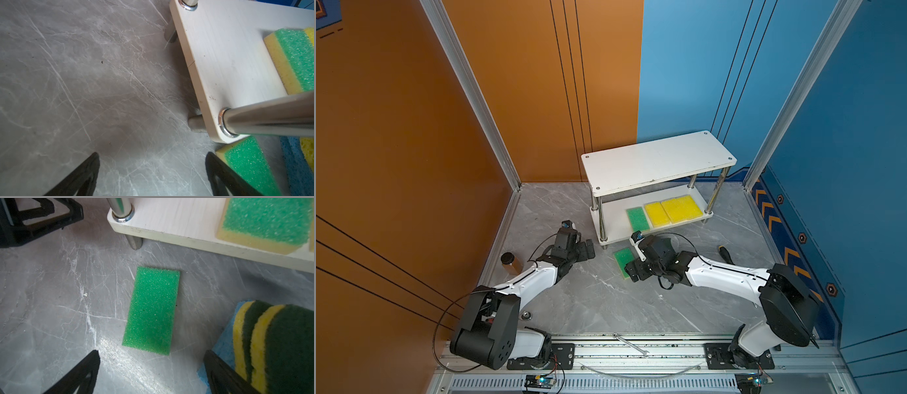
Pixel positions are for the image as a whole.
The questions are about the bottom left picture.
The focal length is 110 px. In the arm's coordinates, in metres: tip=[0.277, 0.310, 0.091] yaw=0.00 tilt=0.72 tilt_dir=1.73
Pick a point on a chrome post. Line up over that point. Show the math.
Chrome post: pixel (121, 208)
Going straight down, the gripper lands at: (158, 343)
Gap right in the picture ≈ -0.036 m
Gap up in the picture ≈ 0.150 m
Picture right, in the arm's axes = (cos(yaw), sin(yaw)) = (cos(0.00), sin(0.00)) = (1.000, 0.000)
Picture up, in the arm's axes = (-sin(yaw), cos(yaw)) = (0.000, 1.000)
Move = gap right × picture right + gap up × picture up = -0.036 × (1.000, 0.000) + 0.150 × (0.000, 1.000) = (-0.036, 0.150) m
Goal = tip + move = (0.277, 0.310) + (-0.036, 0.150) = (0.241, 0.460) m
Distance to move = √((-0.036)² + 0.150²) = 0.154 m
Already lined up (within 0.02 m)? 0.154 ≥ 0.02, so no
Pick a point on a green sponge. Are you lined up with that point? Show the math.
Green sponge: pixel (152, 309)
Going straight down, the gripper lands at: (158, 343)
Gap right in the picture ≈ -0.008 m
Gap up in the picture ≈ 0.043 m
Picture right, in the arm's axes = (cos(yaw), sin(yaw)) = (cos(0.00), sin(0.00)) = (1.000, 0.000)
Picture up, in the arm's axes = (-sin(yaw), cos(yaw)) = (0.000, 1.000)
Move = gap right × picture right + gap up × picture up = -0.008 × (1.000, 0.000) + 0.043 × (0.000, 1.000) = (-0.008, 0.043) m
Goal = tip + move = (0.277, 0.310) + (-0.008, 0.043) = (0.269, 0.353) m
Distance to move = √((-0.008)² + 0.043²) = 0.044 m
Lined up (within 0.02 m)? 0.044 ≥ 0.02, so no
